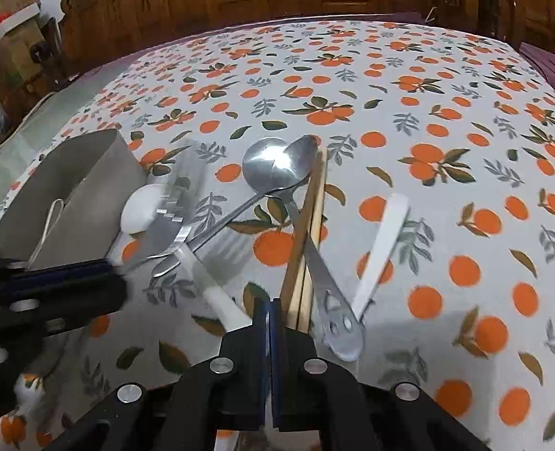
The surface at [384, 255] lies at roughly 15 centimeters from the camera.
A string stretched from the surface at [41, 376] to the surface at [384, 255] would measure 25 centimeters.
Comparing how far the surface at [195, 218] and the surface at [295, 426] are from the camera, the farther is the surface at [195, 218].
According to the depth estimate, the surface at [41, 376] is 14 centimeters from the camera.
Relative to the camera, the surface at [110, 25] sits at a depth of 117 centimeters.
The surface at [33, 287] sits 8 centimeters from the camera.
